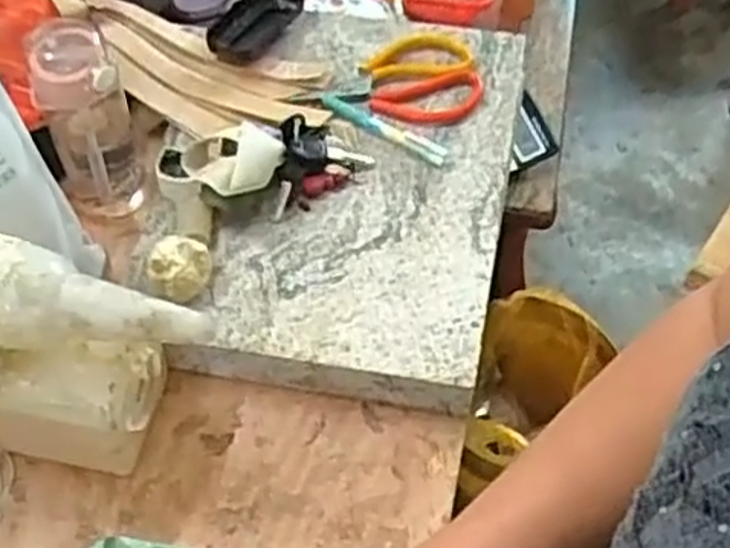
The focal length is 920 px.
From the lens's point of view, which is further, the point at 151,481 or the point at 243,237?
the point at 243,237

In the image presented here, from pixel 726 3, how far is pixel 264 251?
167.8 centimetres

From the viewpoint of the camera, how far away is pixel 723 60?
2.10 meters

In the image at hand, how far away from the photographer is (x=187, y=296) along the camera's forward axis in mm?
736

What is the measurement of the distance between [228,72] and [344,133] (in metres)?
0.14

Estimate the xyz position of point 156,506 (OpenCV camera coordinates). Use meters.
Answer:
(-0.163, 0.181, 0.696)

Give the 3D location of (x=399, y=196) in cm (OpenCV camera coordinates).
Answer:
(2.9, -6.5, 81.9)

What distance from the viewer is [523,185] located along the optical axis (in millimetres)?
1180

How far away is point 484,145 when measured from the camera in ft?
2.78

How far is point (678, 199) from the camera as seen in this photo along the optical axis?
1.84 metres

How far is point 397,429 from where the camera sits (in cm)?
73.7

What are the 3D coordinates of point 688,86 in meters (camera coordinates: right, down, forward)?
(0.686, -0.391, 2.048)

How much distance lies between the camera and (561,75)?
132.8 cm

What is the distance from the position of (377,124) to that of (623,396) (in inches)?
18.16

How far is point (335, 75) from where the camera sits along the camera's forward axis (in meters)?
0.90

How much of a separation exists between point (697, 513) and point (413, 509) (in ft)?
1.68

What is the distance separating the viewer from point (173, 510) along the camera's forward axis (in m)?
0.69

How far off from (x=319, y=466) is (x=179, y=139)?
0.32m

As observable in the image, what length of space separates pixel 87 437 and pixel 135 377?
0.06 m
